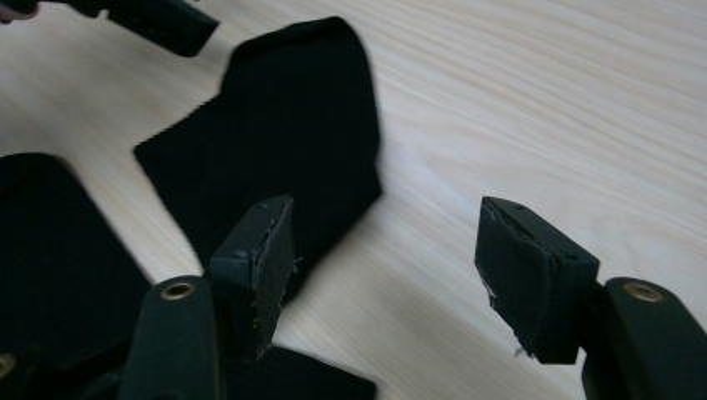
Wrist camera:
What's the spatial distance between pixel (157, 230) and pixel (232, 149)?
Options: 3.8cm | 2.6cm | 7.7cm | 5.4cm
5.4cm
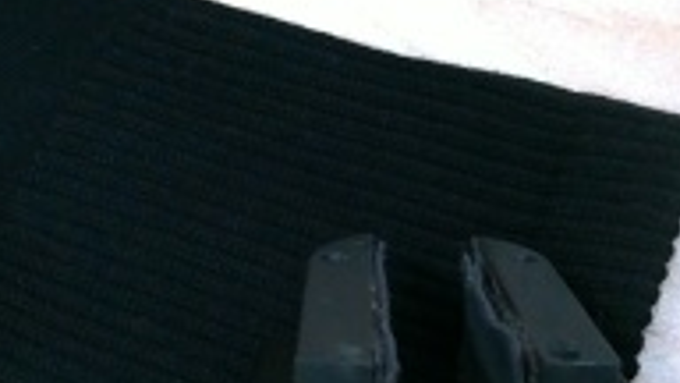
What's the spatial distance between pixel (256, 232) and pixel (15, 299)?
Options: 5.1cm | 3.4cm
3.4cm
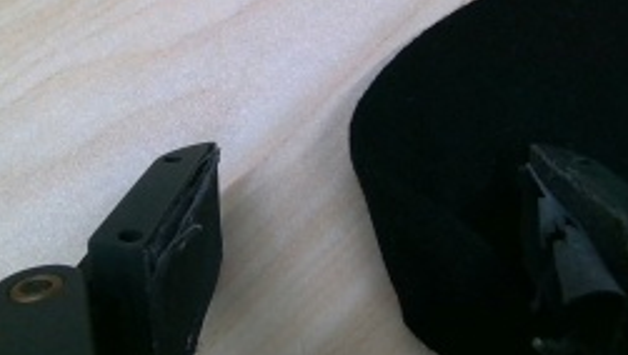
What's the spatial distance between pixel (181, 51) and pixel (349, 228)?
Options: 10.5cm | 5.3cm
5.3cm
